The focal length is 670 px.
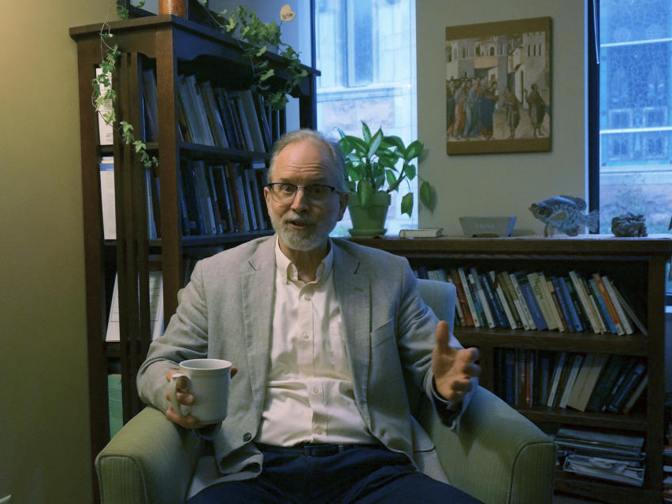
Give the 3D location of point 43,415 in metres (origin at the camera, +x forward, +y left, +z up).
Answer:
(2.23, 0.97, -0.54)

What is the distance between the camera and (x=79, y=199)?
7.63ft

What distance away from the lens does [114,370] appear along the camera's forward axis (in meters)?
2.39

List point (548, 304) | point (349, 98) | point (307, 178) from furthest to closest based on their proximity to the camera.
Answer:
point (349, 98), point (548, 304), point (307, 178)

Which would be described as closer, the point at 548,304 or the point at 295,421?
the point at 295,421

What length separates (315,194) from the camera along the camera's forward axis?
178 cm

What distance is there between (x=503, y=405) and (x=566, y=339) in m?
1.00

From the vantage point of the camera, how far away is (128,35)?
2217 millimetres

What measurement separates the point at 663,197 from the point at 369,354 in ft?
6.22

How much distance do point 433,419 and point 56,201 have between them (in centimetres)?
141

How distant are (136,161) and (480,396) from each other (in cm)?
135

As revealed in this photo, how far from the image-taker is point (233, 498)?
4.83ft

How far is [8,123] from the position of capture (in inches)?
80.6

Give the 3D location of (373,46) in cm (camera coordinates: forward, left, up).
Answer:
(339, -19, 104)

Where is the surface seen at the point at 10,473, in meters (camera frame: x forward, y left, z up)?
(2.11, 1.02, -0.69)

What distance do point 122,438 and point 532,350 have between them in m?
1.75

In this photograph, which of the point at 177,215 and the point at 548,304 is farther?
the point at 548,304

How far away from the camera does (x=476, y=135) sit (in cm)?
301

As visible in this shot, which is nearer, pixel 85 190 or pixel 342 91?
pixel 85 190

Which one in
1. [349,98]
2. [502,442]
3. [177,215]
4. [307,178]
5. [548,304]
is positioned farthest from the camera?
[349,98]

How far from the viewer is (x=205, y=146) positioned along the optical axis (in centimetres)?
241

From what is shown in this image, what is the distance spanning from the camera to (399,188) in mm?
3265

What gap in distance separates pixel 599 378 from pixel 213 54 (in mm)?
1868
